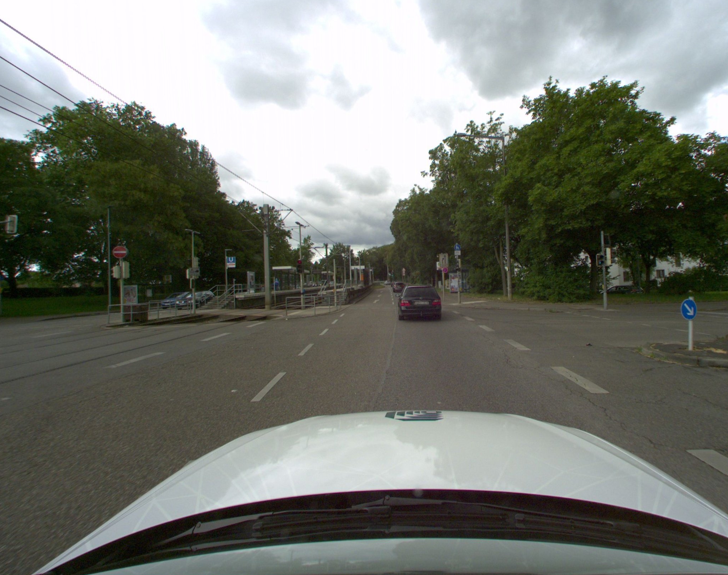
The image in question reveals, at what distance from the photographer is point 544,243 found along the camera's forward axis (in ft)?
60.0

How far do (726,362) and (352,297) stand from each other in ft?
86.6

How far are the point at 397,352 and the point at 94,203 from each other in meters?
43.6

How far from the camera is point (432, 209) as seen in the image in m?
36.3

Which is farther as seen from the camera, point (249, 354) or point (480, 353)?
point (249, 354)

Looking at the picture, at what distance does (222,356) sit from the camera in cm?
788

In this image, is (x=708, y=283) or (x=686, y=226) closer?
(x=686, y=226)

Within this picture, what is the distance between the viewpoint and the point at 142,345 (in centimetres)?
1000

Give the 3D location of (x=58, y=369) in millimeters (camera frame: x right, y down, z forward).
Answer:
(-5544, 1483, 7223)

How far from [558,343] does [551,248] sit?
1301 centimetres

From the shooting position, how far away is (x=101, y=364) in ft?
24.5

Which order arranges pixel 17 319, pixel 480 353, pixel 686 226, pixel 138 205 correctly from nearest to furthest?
pixel 480 353, pixel 686 226, pixel 17 319, pixel 138 205

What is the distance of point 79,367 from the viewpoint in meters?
7.28

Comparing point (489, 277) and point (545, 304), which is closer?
point (545, 304)

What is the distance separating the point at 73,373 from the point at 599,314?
16.9m

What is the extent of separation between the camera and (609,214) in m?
16.4

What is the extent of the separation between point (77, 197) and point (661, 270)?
73.2 metres

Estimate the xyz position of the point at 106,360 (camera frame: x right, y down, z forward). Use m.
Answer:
(-5.20, 1.46, 7.92)

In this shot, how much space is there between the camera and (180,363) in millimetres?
7375

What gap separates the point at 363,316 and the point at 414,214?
33120 mm

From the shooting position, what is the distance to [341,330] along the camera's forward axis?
11531 millimetres

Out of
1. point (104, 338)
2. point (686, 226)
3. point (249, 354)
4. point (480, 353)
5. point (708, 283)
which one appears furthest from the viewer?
point (708, 283)

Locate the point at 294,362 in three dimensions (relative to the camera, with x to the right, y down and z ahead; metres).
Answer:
(-1.28, 1.43, 6.94)
